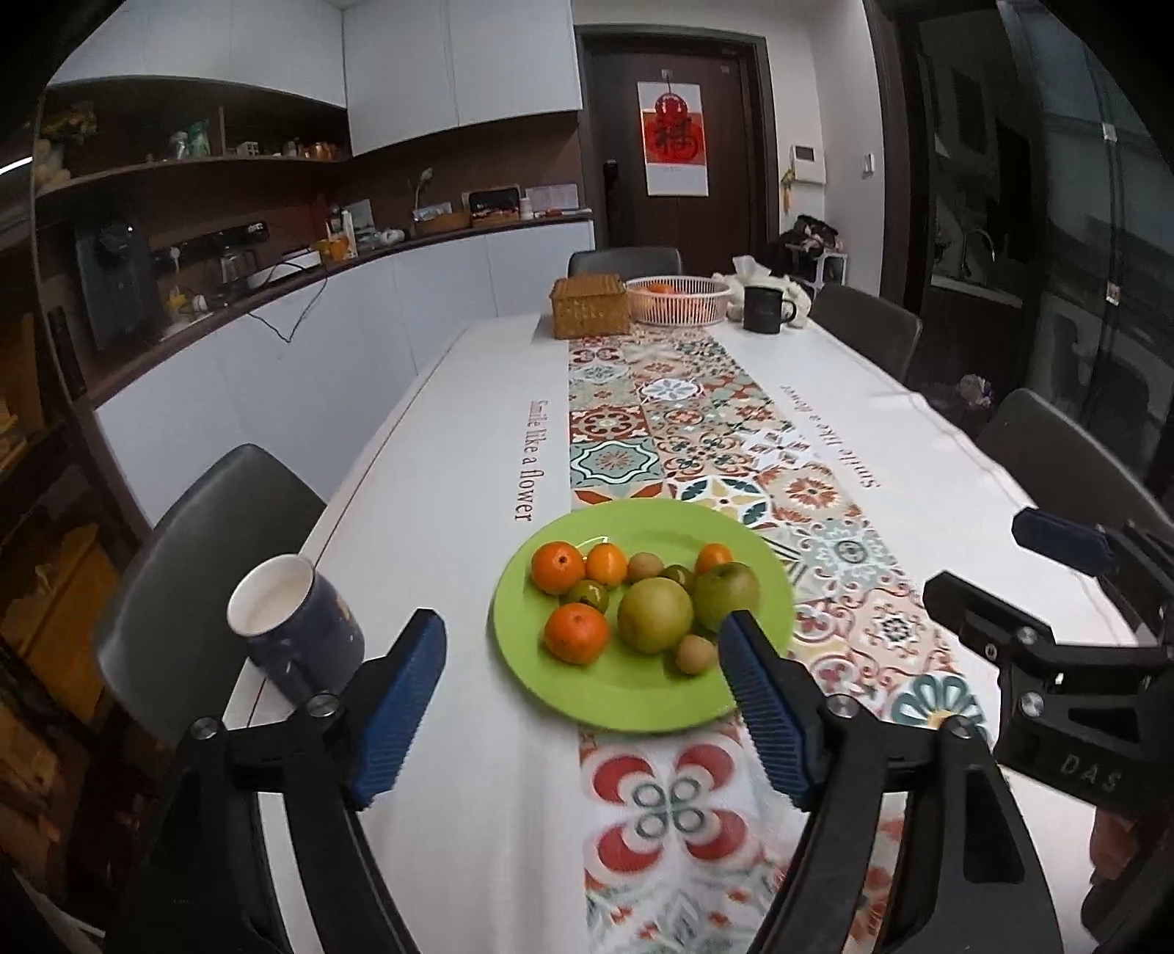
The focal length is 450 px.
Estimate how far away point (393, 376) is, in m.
1.706
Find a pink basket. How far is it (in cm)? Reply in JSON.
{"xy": [695, 303], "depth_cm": 87.9}
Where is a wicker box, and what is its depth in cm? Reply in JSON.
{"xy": [588, 303], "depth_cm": 85.9}
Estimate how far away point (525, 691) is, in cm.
28.5
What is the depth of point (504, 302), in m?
1.858
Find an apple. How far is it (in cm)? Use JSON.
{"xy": [723, 591], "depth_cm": 28.1}
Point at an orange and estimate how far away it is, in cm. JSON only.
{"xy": [577, 634], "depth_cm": 27.7}
